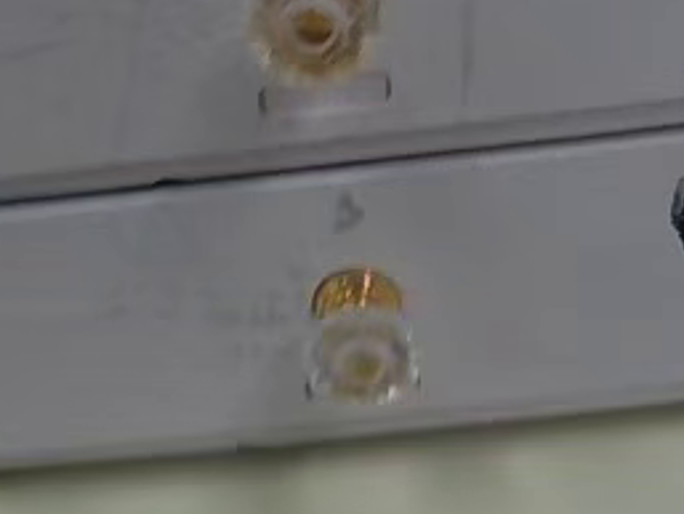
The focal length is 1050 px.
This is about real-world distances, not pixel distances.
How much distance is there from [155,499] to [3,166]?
0.231 feet

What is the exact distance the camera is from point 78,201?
15.6 centimetres

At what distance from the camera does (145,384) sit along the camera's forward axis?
0.174 metres

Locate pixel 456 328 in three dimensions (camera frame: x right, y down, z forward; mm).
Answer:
(18, 11, 172)

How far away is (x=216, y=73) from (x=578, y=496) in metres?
0.092

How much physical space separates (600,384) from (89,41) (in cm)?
10.0

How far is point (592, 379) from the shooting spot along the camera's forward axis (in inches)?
7.05

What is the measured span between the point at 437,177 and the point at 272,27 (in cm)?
3.4

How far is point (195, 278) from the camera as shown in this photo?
164 mm

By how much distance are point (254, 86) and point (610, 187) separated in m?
0.055

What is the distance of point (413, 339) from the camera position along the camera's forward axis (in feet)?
0.564

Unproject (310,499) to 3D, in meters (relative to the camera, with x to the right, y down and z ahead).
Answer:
(-0.006, 0.041, 0.185)

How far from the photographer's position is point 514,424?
0.193m

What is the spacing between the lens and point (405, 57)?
5.94 inches

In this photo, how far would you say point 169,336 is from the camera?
0.170 m

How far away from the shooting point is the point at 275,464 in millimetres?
191

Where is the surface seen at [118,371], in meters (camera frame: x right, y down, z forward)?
(-0.037, 0.018, 0.172)

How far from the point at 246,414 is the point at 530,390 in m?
0.047
